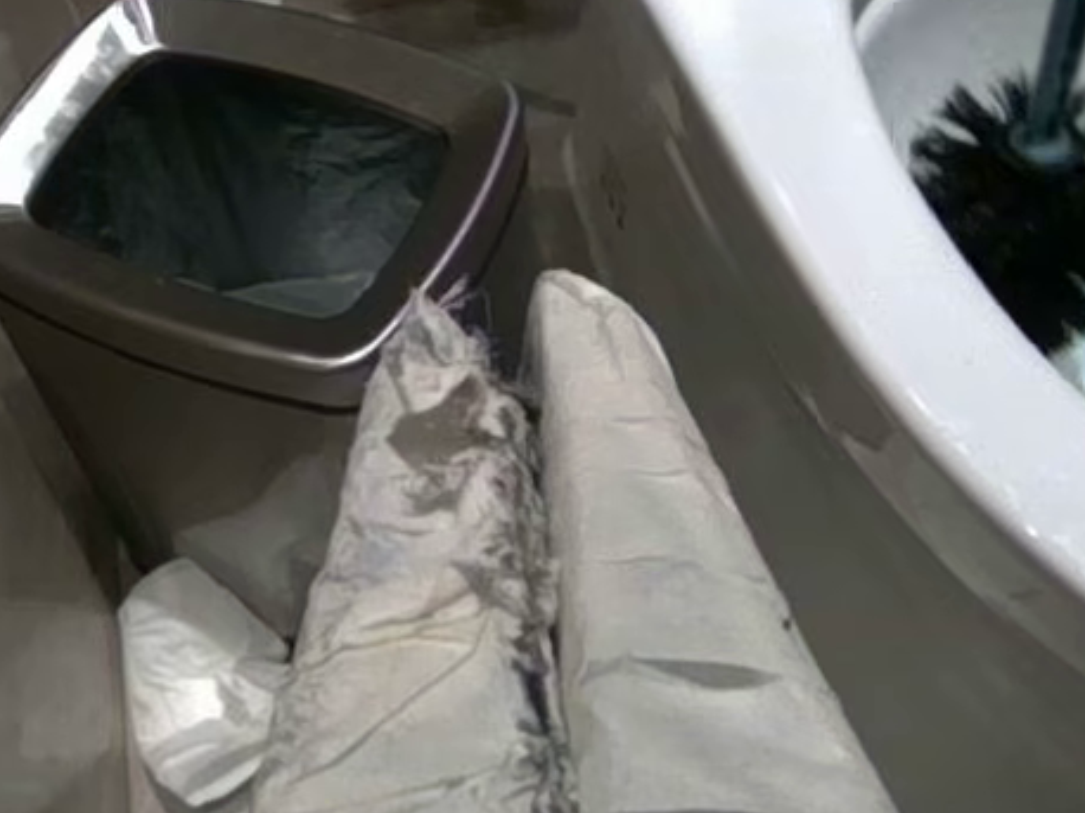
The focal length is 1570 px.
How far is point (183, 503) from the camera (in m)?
0.723
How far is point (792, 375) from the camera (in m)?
0.468
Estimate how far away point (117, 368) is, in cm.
64.1
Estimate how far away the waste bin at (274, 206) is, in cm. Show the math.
True size ≈ 23.5 cm
Edges: (83, 461), (396, 44)
Size in pixels = √((396 − 83)² + (461 − 44)²) = 521 px
Distance from the camera = focal length × true size / size in pixels = 1570 × 23.5 / 521 = 70.8 cm
